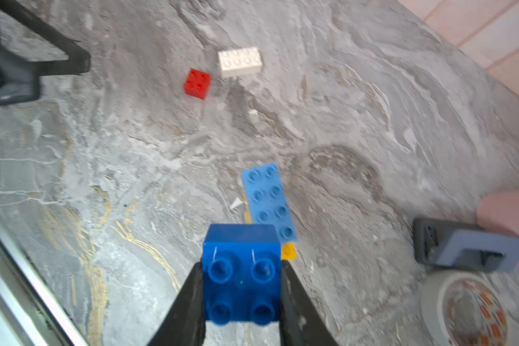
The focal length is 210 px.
To be in the horizontal centre of the wrist-camera image, the tape roll would need to be nudged to the left.
Carrying the white oblong eight-stud plastic brick at x=239, y=61 to the tape roll means a horizontal move to the right in the frame.
Measured against the red square four-stud plastic brick at x=196, y=83, the tape roll falls to the right in the image.
compared to the tape roll, the small blue studded plastic brick at x=268, y=208 is more to the left in this shot.
the depth move for the small blue studded plastic brick at x=268, y=208 to reach the white oblong eight-stud plastic brick at x=239, y=61, relative to the camera, is farther
